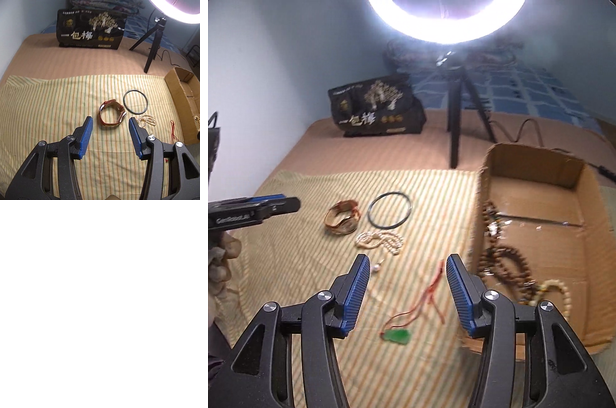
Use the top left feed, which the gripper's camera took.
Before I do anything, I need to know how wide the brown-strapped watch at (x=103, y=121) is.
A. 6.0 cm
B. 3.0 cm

A

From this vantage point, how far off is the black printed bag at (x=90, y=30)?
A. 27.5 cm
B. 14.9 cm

A

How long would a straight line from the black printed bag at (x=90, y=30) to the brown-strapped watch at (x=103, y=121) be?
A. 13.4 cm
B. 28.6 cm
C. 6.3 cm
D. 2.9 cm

B

